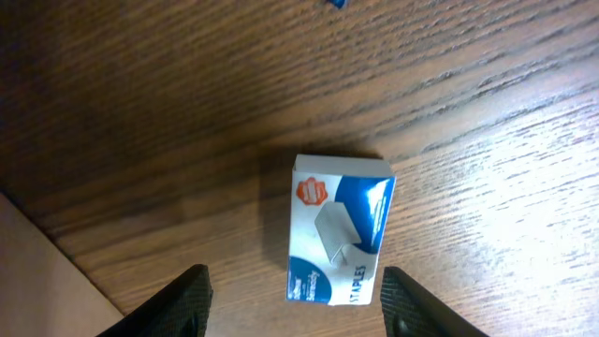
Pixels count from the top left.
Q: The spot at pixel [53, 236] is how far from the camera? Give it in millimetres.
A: 122
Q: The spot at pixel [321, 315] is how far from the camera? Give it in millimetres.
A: 129
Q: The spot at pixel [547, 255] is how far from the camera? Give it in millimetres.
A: 111
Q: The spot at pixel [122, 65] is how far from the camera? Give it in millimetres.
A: 94
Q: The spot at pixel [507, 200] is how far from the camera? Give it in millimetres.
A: 104
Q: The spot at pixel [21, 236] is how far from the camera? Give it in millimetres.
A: 113
